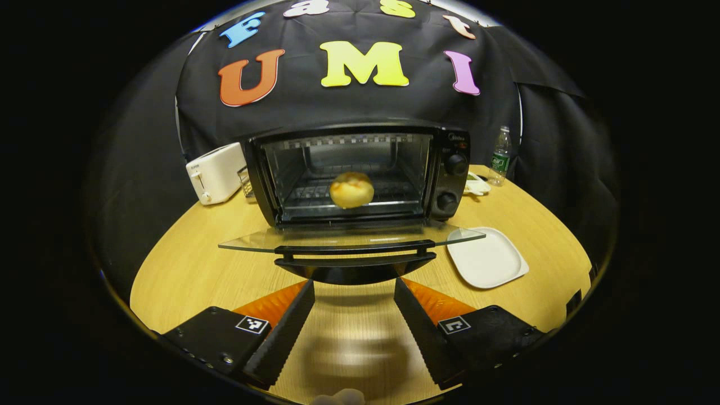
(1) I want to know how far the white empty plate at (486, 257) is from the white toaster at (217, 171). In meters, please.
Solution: About 0.602 m
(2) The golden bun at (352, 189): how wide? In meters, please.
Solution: About 0.062 m
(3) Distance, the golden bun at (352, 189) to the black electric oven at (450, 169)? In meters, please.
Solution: About 0.141 m
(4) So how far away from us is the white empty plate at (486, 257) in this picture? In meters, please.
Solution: About 0.218 m
